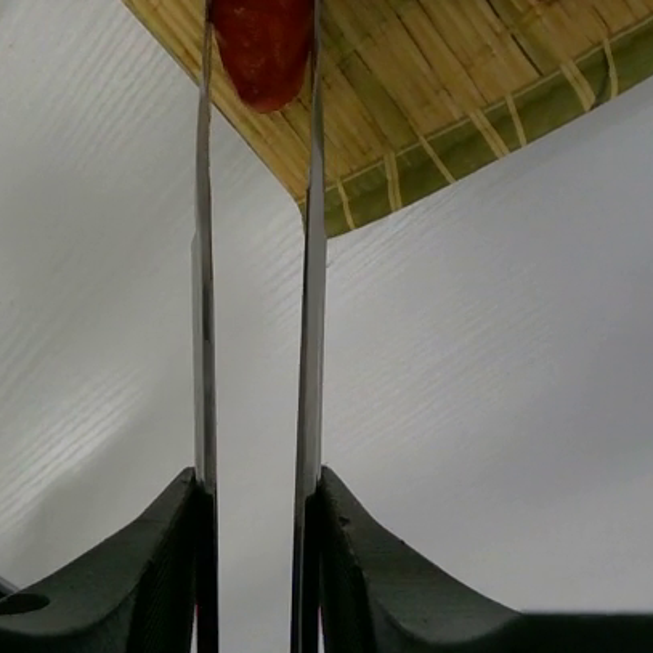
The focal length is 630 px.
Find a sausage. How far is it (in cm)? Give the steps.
Pixel: (263, 36)
Edges: (220, 56), (308, 56)
Size in the image = 308 - 220 = 88 px
Real size ~ 2.5 cm
Depth = focal length * real size / size in the image = 630 * 2.5 / 88 = 17.9 cm
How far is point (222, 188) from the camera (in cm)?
23.9
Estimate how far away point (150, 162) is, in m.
0.236
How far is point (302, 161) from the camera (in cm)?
20.5
